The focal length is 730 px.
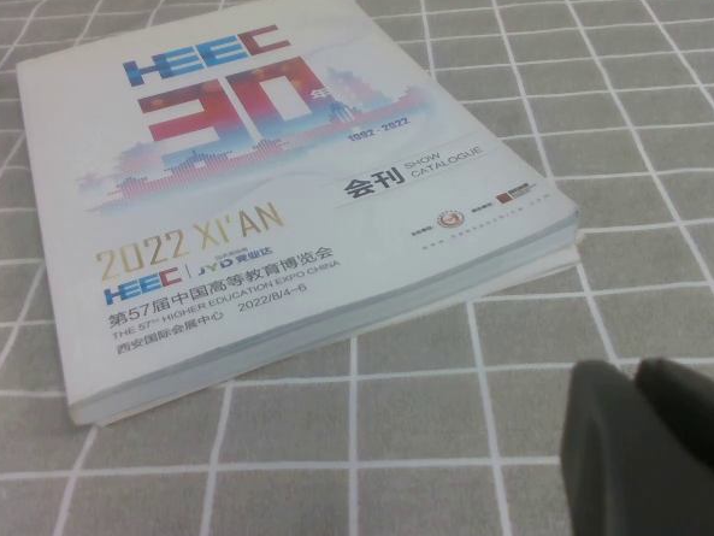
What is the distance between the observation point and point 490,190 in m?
0.326

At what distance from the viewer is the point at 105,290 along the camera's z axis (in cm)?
30.0

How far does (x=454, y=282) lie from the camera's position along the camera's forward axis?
0.978 ft

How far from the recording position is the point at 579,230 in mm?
332

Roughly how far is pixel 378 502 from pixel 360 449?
0.069 feet

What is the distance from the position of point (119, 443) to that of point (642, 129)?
300mm

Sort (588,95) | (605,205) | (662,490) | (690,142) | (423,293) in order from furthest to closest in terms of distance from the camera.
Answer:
(588,95), (690,142), (605,205), (423,293), (662,490)

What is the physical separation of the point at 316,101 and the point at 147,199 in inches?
4.31

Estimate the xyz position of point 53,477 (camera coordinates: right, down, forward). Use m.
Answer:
(-0.107, 0.074, 0.254)

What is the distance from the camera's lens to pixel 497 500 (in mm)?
236

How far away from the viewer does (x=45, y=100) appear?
0.425 metres

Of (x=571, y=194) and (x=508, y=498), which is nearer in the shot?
(x=508, y=498)

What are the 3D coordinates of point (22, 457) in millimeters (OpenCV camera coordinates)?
(-121, 68, 261)

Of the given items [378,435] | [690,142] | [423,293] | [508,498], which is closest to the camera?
[508,498]

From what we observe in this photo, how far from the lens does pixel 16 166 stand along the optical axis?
0.405m

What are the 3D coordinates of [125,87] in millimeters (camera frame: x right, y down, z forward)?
(-135, -105, 427)

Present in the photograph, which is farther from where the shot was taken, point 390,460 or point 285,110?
point 285,110

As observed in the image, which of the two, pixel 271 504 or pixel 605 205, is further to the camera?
pixel 605 205

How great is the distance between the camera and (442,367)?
10.93 inches

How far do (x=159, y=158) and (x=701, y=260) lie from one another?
257 mm

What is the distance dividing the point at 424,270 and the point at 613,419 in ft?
0.661

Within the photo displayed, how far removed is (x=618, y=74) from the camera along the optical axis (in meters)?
0.432

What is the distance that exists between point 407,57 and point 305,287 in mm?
192
